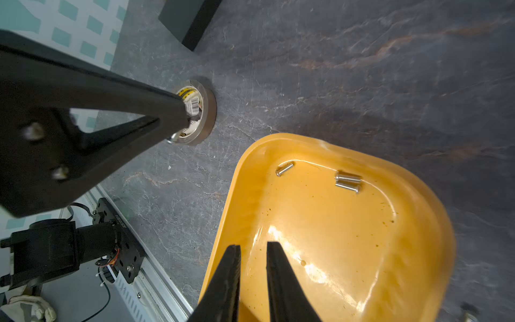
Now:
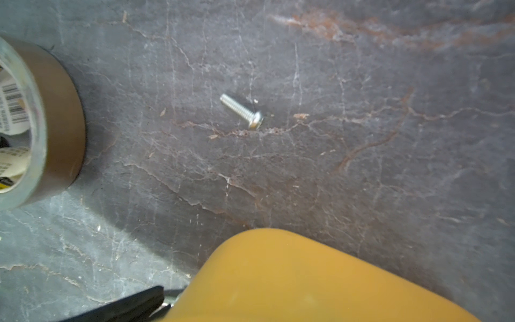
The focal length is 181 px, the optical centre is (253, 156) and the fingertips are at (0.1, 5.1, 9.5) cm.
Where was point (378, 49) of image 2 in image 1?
[328, 70]
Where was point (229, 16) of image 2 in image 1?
[274, 66]
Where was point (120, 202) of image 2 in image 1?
[225, 143]
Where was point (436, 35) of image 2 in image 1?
[349, 62]
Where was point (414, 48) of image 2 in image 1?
[342, 68]
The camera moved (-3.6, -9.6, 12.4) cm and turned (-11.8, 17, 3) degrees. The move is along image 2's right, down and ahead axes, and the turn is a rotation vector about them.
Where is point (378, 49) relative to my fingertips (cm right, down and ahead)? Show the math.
In image 1: (328, 70)
Lens distortion: small
Corrected for the turn = (328, 70) rotated by (11.8, -17, -3) degrees = (270, 25)
Shift in x = 270 - 378 = -108 px
Pixels from centre = 270 - 253 = 17 px
Depth = (focal length · move right - pixels from centre · move ahead) / shift = (181 · (-3.6) - 17 · 12.4) / (-108) = (-651.6 - 210.8) / (-108) = -862.4 / (-108) = 8.0 cm
Right of the camera ≈ 5.5 cm
Down from the camera ≈ -4.4 cm
From the fingertips = (right, down, depth) - fingertips = (5.5, -4.4, 8.0) - (0.1, 5.1, 9.5) = (5.4, -9.5, -1.5) cm
Between the fingers? no
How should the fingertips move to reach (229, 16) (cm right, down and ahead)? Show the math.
In image 1: (274, 66)
Lens distortion: small
Corrected for the turn = (274, 66) rotated by (11.8, -17, -3) degrees = (212, 12)
Shift in x = 212 - 229 = -17 px
Pixels from centre = 212 - 253 = -41 px
Depth = (focal length · move right - pixels from centre · move ahead) / shift = (181 · (-3.6) - (-41) · 12.4) / (-17) = (-651.6 - (-508.4)) / (-17) = -143.2 / (-17) = 8.4 cm
Right of the camera ≈ -1.1 cm
Down from the camera ≈ -6.0 cm
From the fingertips = (right, down, depth) - fingertips = (-1.1, -6.0, 8.4) - (0.1, 5.1, 9.5) = (-1.2, -11.1, -1.1) cm
Between the fingers? no
